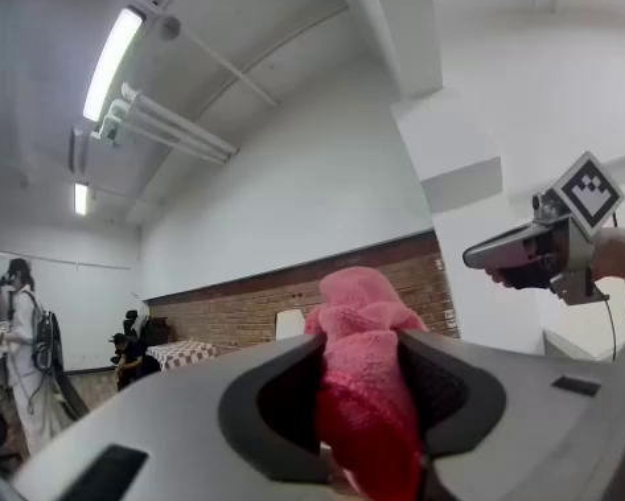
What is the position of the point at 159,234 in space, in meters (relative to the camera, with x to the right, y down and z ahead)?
(-2.695, -0.232, 3.146)

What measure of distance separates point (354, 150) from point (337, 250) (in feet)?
2.271

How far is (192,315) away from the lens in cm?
252.6

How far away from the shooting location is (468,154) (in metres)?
0.661

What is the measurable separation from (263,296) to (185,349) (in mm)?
1211

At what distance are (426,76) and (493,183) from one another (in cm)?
64.8

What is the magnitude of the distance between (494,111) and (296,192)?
141.8cm

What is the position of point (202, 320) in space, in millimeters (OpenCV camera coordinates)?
(-1379, 877, 2353)

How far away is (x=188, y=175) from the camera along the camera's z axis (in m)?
2.677

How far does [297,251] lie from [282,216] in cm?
32.3

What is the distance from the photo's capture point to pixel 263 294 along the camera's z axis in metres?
1.774

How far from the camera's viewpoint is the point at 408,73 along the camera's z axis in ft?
2.271

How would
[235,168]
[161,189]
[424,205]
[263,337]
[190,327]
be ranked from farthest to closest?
[161,189] → [190,327] → [235,168] → [263,337] → [424,205]

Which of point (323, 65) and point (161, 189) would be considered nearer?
point (323, 65)

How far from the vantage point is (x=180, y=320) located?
274.6 cm

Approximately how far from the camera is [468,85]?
2.461ft

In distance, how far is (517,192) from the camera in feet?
2.110

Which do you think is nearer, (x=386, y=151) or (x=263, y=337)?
(x=386, y=151)

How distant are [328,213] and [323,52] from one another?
55.81 inches

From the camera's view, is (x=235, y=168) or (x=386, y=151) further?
(x=235, y=168)

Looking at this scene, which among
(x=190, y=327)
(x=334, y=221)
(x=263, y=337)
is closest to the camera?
(x=334, y=221)

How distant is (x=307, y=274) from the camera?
5.021 ft

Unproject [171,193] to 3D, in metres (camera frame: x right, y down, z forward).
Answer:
(-2.418, -0.907, 3.024)
